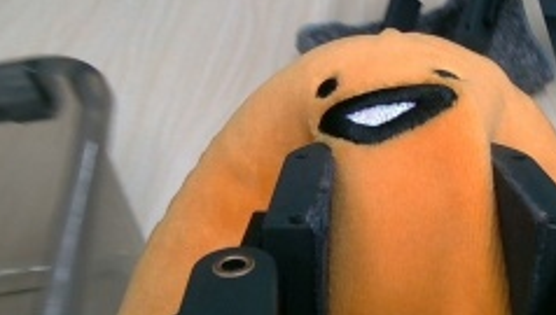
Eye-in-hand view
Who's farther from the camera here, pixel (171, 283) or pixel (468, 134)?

pixel (171, 283)

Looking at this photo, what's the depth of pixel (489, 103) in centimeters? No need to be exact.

about 11 cm

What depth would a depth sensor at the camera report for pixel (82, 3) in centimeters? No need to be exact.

about 51 cm

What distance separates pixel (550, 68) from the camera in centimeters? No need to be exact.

about 35 cm

